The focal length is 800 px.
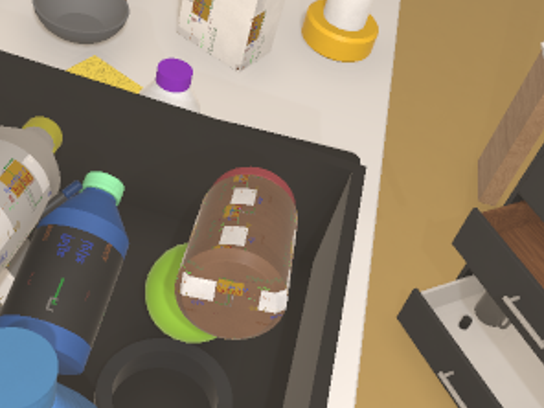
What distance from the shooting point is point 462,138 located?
2.45 meters

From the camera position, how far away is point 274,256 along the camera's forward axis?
506mm

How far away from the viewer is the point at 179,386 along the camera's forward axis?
0.61 meters

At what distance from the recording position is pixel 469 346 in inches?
73.66

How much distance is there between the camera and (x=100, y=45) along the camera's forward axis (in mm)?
880

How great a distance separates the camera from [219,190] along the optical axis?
56.6 centimetres

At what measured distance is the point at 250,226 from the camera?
0.52 m

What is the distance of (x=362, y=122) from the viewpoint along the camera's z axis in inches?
35.34
